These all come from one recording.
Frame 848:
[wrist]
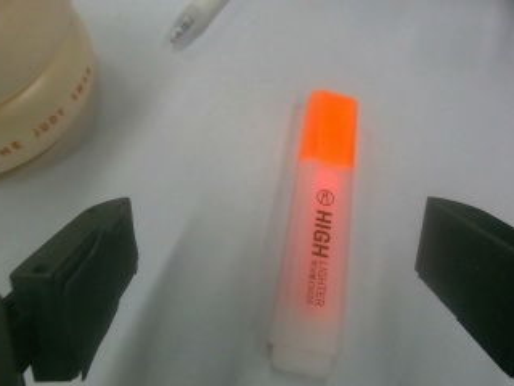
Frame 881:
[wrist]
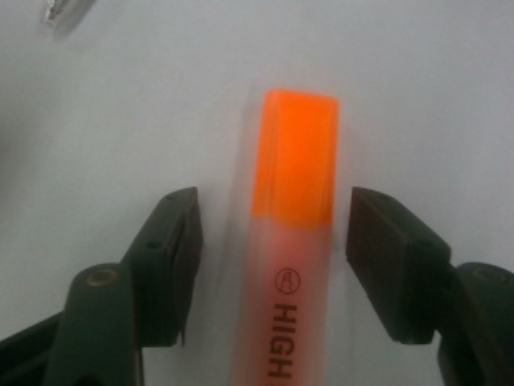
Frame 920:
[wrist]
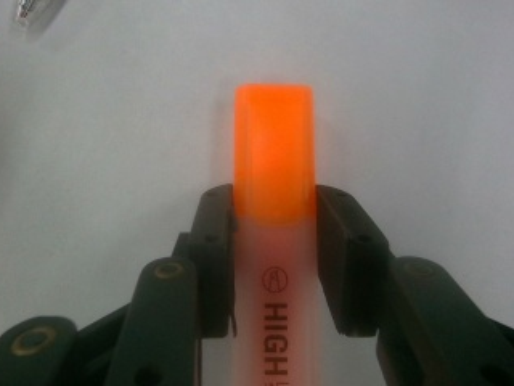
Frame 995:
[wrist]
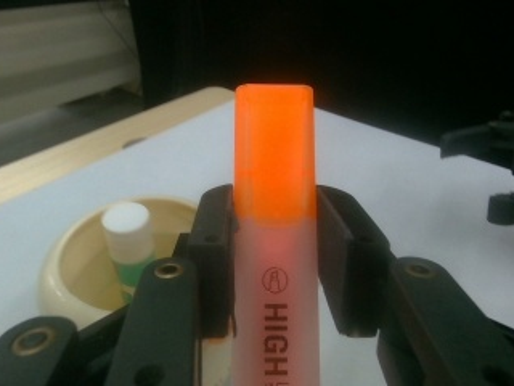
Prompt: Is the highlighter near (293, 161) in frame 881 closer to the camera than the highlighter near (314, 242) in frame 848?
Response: yes

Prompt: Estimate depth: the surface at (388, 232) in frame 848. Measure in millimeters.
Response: 158 mm

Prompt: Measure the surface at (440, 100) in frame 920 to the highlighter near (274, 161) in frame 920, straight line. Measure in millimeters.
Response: 79 mm

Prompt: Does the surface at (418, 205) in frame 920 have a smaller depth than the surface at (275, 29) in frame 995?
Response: yes

